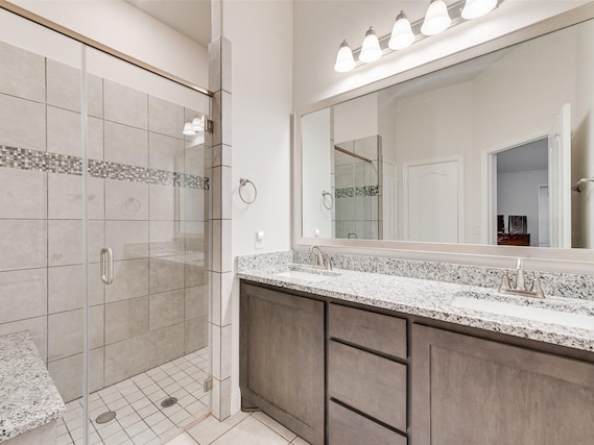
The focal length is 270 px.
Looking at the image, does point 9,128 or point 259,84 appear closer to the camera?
point 9,128

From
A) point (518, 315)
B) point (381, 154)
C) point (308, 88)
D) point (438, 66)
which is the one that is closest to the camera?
point (518, 315)

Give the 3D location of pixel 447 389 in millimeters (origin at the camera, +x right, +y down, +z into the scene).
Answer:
(562, 626, 1036)

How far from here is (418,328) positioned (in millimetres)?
1095

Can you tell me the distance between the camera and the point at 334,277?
1779mm

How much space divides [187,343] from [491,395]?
5.51 ft

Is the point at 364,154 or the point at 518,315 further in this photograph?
the point at 364,154

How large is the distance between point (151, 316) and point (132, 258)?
1.35 ft

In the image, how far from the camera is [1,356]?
1228 millimetres

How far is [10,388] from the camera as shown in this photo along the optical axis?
991mm

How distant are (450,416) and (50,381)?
5.07ft

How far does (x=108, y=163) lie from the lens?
1.51 m

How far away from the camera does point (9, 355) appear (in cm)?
124

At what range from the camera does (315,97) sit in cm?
215

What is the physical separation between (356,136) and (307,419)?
1808mm

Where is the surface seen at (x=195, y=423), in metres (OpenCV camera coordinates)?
(-0.63, 1.25, 1.67)

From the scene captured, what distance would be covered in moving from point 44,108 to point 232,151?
101cm

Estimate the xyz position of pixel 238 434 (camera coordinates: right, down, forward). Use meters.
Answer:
(-0.34, 1.24, 1.58)

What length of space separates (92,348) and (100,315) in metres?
0.18

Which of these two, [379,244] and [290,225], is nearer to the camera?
[379,244]

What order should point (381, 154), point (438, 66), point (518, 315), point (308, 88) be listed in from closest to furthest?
1. point (518, 315)
2. point (438, 66)
3. point (381, 154)
4. point (308, 88)

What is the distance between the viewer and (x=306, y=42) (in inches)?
86.4

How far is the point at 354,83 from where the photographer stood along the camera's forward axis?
195 cm
